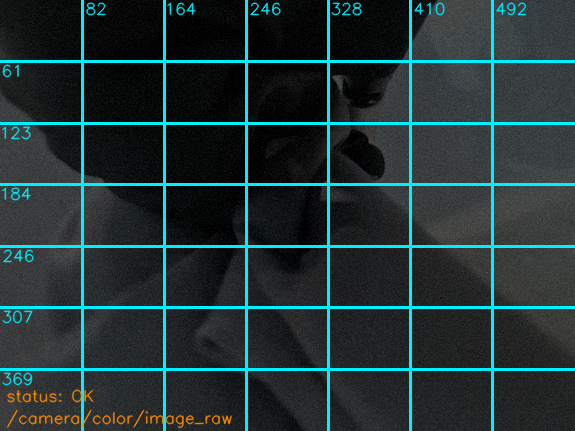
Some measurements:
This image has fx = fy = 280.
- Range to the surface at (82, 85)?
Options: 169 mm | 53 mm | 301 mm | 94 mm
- 53 mm
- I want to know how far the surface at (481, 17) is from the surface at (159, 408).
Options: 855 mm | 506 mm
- 506 mm
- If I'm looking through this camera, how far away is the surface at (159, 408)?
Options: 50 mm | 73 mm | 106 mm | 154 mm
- 73 mm
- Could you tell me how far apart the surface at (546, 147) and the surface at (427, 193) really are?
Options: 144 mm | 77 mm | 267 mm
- 144 mm
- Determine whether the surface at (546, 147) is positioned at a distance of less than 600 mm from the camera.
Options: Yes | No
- Yes
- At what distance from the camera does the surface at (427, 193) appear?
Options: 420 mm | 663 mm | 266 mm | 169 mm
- 420 mm
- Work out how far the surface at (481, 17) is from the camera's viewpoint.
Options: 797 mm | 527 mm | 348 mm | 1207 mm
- 348 mm
